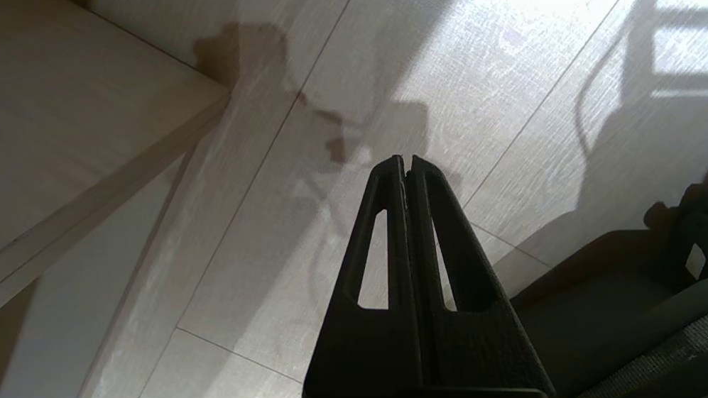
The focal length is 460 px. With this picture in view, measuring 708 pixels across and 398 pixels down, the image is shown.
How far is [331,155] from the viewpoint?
0.450 meters

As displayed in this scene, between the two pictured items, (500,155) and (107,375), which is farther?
(107,375)

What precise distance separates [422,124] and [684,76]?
9.54 inches

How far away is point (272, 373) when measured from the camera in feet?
1.909

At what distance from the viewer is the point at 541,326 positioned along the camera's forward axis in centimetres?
43.8

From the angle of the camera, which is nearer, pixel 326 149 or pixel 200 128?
pixel 200 128

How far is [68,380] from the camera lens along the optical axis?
597 mm

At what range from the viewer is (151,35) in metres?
0.405

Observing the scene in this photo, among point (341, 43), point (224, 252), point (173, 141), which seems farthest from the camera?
point (224, 252)

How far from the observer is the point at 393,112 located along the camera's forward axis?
0.430 m

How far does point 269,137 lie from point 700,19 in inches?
15.68

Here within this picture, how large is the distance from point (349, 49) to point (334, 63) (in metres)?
0.018

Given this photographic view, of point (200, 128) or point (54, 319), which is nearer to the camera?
point (200, 128)

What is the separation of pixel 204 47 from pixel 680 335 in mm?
426

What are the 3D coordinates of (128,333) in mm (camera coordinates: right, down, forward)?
(-270, 161, 560)

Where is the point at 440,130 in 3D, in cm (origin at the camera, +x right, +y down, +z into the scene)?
(8.3, -6.6, 43.6)

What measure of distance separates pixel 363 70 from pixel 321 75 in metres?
0.038

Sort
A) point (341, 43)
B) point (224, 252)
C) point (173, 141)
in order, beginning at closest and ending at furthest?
point (173, 141) → point (341, 43) → point (224, 252)

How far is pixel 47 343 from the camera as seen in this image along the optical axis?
570mm

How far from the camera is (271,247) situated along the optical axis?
499mm

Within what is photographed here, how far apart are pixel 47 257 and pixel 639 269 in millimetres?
509

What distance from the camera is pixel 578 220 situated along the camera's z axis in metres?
0.474

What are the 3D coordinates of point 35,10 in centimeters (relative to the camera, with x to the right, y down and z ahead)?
(-22.9, -13.6, 33.1)
